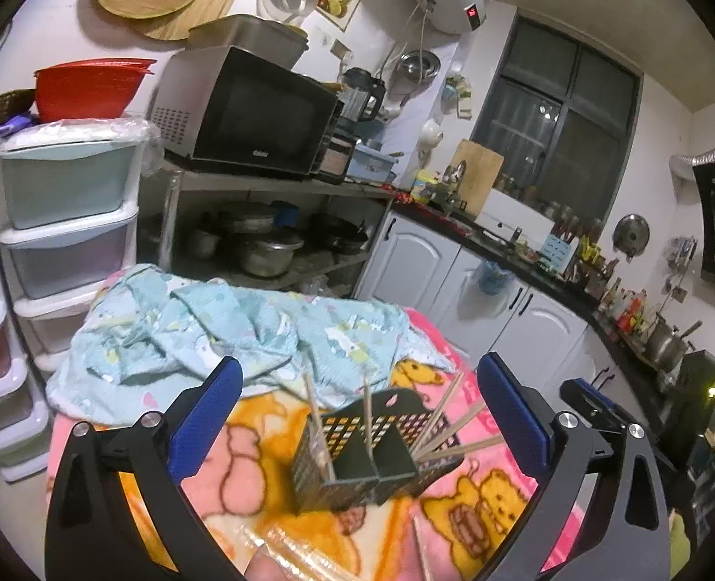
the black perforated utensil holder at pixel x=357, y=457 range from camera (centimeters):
27.7
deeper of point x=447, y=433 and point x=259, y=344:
point x=259, y=344
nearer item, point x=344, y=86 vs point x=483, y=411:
point x=483, y=411
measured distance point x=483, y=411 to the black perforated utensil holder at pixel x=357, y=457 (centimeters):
37.4
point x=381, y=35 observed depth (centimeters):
109.7
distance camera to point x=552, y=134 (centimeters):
149.4
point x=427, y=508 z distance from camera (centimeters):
30.6
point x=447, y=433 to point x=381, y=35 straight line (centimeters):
173.0
